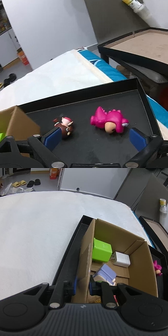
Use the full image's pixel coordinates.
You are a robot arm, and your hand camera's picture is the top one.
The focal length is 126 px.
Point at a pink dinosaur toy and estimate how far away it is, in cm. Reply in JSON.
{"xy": [109, 120], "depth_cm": 21.2}
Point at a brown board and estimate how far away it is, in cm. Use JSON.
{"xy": [154, 46], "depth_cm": 46.7}
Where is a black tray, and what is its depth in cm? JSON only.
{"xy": [125, 87], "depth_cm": 28.2}
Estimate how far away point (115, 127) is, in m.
0.205
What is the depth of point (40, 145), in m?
0.074
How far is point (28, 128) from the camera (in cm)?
20.8
